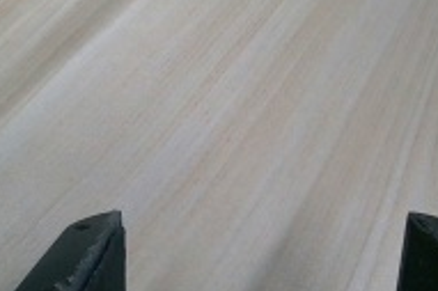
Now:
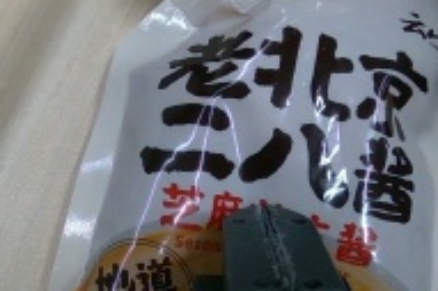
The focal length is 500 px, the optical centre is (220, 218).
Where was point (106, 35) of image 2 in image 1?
out of view
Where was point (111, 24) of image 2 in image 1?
out of view
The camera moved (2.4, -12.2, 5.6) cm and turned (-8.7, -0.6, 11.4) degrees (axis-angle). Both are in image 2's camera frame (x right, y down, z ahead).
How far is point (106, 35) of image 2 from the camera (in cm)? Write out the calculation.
Same point in image 1: out of view, so can't triangulate
Estimated depth ≈ 12.8 cm
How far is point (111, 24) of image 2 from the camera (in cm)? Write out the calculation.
Same point in image 1: out of view, so can't triangulate
Estimated depth ≈ 13.0 cm
